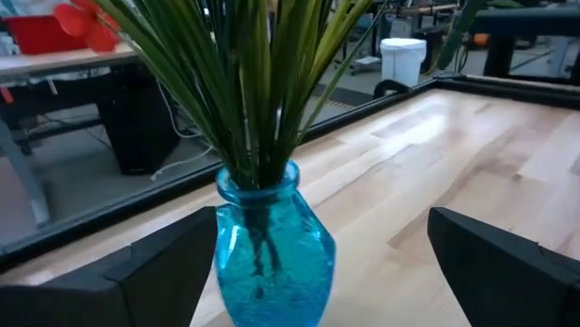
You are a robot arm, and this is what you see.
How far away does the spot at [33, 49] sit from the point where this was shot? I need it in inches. 74.2 inches.
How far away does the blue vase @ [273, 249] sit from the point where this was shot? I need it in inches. 6.3 inches.
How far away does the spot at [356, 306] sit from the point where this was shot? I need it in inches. 9.2 inches.
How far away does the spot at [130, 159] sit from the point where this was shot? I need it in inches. 88.1 inches.
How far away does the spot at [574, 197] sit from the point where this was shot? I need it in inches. 13.0 inches.
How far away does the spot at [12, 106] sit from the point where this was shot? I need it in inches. 82.2 inches.
